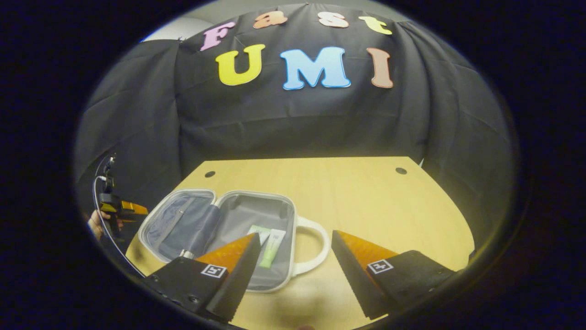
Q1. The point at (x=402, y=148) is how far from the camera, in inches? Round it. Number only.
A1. 29

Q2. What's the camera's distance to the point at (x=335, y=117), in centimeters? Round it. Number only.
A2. 73

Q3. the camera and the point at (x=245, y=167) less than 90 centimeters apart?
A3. Yep.

